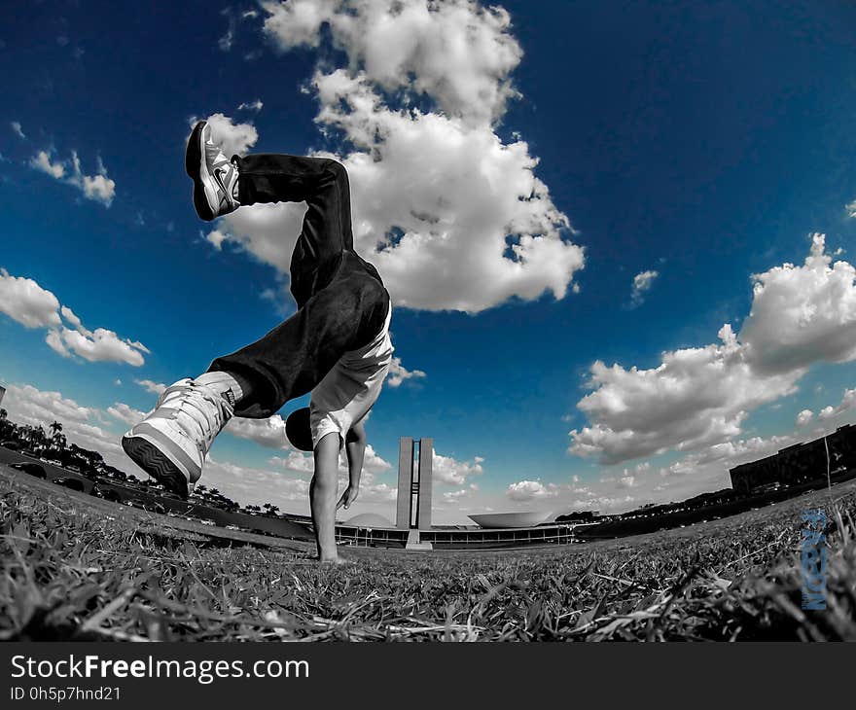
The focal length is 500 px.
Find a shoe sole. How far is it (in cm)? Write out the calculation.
Position in the image: (199, 173)
Endpoints: (194, 126), (206, 221)
Span in pixels = √((206 - 194)² + (221 - 126)²) = 96 px
Real span ≈ 30.0 cm
Depth = focal length · real span / span in pixels = 500 · 30.0 / 96 = 156.2 cm
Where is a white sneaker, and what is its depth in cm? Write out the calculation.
Position in the image: (178, 435)
Endpoints: (152, 477), (208, 387)
Span in pixels = √((208 - 152)² + (477 - 387)²) = 106 px
Real span ≈ 22.8 cm
Depth = focal length · real span / span in pixels = 500 · 22.8 / 106 = 107.5 cm
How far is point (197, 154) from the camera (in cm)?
157.1
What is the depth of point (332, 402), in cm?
217.2
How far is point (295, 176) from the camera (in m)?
1.699
